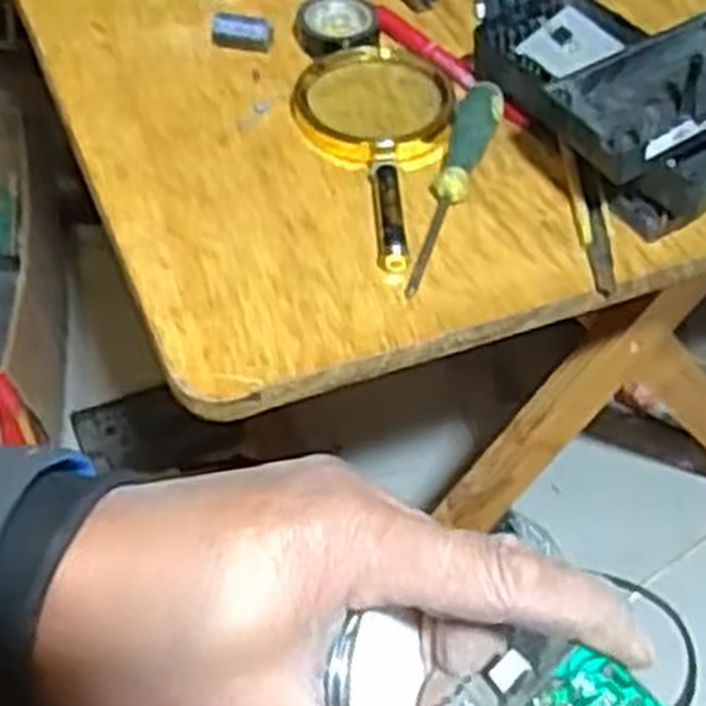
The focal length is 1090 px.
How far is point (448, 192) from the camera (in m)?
0.573
